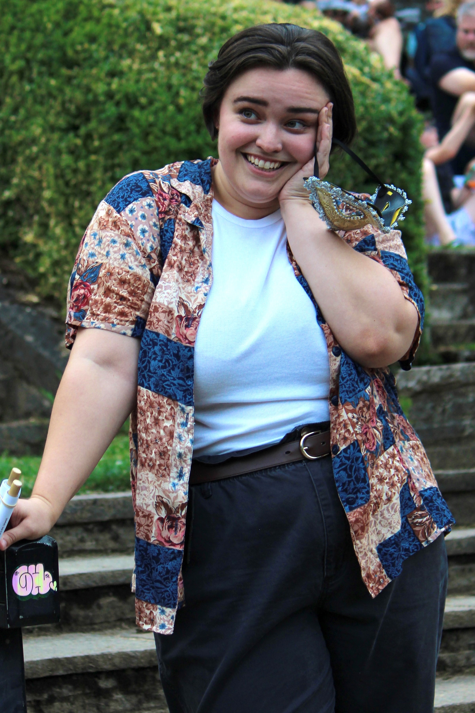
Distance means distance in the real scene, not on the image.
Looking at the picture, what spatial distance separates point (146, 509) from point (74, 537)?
1745 millimetres

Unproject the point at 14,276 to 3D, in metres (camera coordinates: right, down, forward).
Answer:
(-1.18, -0.42, 5.67)

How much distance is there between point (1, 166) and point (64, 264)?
2.59 ft

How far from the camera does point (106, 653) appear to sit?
3.10 meters

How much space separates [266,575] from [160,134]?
10.4ft

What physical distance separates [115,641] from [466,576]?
52.9 inches

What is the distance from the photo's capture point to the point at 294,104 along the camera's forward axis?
2.01 m

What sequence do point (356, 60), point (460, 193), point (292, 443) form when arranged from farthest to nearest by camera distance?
point (460, 193), point (356, 60), point (292, 443)

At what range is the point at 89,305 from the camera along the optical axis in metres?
1.93

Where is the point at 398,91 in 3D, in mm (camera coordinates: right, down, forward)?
(762, -1252, 5046)

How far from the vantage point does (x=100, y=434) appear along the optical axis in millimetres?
1901

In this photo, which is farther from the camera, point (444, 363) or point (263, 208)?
point (444, 363)

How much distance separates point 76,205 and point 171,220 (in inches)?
126

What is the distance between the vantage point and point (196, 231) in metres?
2.02

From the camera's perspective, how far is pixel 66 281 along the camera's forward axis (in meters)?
5.26

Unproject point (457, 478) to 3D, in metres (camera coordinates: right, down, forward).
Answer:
(0.84, 0.46, 4.12)

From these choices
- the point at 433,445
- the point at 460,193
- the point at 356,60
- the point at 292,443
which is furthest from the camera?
the point at 460,193

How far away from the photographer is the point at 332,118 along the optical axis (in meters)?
2.08

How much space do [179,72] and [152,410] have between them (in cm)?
323

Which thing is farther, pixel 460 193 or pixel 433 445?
pixel 460 193

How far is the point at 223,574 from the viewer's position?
75.3 inches

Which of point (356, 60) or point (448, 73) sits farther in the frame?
point (448, 73)

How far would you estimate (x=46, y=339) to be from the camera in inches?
206
